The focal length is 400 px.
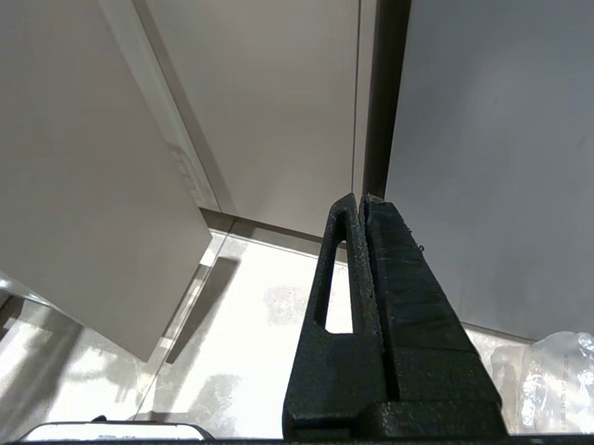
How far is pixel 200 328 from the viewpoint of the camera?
0.823 meters

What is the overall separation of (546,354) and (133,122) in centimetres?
77.8

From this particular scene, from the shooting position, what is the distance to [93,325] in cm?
61.3

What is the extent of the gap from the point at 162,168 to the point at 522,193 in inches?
21.14

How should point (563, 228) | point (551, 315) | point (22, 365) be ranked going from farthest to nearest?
point (22, 365) → point (551, 315) → point (563, 228)

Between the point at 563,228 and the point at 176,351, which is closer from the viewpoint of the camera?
the point at 563,228

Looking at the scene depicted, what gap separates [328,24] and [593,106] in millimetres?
283

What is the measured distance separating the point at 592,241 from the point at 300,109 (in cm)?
41.6

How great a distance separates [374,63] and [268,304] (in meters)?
0.526

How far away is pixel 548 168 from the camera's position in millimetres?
407

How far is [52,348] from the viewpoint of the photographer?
838 millimetres

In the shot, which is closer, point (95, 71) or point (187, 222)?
point (95, 71)

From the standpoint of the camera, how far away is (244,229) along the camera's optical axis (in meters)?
0.903

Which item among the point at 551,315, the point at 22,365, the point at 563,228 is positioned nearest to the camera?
the point at 563,228

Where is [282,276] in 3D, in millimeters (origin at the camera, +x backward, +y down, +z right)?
(-852, 113, -27)

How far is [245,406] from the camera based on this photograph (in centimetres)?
74.5

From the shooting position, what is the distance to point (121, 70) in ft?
1.805

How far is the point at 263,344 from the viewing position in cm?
79.3

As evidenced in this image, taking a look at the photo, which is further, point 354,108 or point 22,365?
point 22,365

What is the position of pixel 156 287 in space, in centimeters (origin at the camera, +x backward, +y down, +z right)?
(-74.4, 11.6, -24.8)

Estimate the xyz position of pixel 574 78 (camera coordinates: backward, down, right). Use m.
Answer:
(-0.326, -0.125, 0.240)

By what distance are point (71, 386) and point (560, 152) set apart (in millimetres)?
897

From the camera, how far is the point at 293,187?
0.716 meters
